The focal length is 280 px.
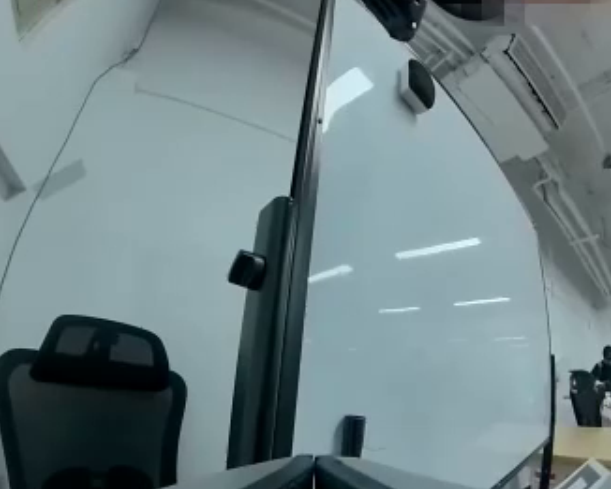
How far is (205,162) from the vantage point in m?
1.159

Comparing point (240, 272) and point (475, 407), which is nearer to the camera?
point (240, 272)

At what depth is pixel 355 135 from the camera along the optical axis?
323 mm

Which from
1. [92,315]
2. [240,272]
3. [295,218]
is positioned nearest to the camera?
[240,272]

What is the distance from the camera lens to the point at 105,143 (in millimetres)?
964

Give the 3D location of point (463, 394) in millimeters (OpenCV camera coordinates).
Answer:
(223, 197, 323)

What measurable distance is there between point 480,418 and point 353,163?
16.32 inches

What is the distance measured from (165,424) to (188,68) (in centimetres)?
150.0

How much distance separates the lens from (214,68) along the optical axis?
4.421ft

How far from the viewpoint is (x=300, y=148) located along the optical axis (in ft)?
0.855

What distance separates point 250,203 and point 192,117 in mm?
471

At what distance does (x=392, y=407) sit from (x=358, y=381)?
0.186ft

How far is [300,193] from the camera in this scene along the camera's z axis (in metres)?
0.237

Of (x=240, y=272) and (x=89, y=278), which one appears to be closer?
(x=240, y=272)

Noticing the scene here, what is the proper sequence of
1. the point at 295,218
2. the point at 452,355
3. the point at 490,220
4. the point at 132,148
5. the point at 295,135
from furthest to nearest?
the point at 295,135 > the point at 132,148 > the point at 490,220 > the point at 452,355 > the point at 295,218

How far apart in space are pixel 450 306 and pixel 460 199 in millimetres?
225

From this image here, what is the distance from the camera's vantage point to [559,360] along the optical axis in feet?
7.740

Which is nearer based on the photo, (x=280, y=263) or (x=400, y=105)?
(x=280, y=263)

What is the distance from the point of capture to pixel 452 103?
67.5 centimetres

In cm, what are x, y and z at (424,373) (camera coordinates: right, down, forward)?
(13.4, 13.8, 27.7)

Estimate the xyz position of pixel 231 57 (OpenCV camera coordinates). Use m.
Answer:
(-0.378, -1.005, 1.422)

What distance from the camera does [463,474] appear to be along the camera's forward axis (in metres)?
0.281

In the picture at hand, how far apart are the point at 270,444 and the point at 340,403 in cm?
7.3
